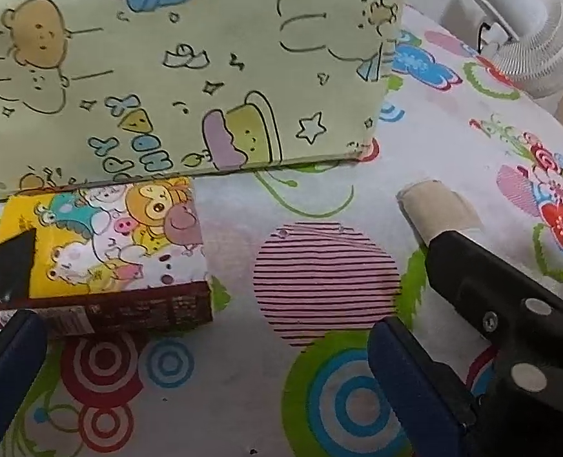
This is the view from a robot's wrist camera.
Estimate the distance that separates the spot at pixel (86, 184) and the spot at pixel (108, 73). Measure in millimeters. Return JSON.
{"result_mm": 56}
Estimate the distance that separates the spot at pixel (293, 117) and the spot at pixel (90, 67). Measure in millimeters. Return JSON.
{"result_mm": 83}
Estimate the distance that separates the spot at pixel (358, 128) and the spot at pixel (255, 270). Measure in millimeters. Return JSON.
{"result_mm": 80}
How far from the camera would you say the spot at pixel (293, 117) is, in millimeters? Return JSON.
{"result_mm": 160}
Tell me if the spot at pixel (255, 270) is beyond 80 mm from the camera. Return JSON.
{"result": true}
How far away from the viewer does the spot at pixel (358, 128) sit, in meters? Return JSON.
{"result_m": 0.175}
